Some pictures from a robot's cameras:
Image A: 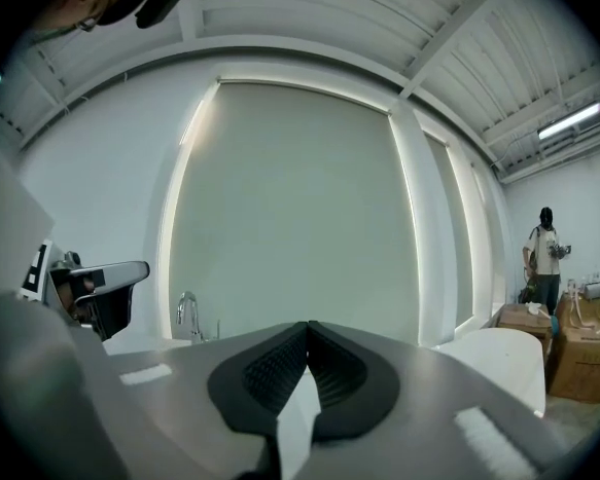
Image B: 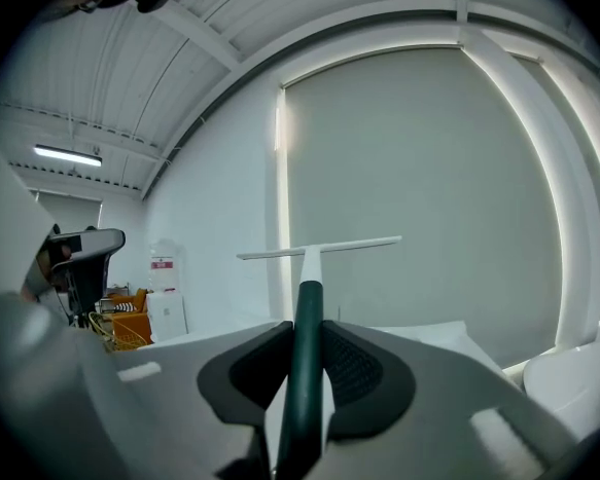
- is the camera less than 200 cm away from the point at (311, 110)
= yes
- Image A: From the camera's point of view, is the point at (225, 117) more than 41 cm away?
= yes
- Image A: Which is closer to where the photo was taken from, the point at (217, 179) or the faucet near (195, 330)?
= faucet near (195, 330)
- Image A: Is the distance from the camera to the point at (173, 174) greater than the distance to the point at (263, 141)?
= no
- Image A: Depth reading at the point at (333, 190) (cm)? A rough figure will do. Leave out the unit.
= 89
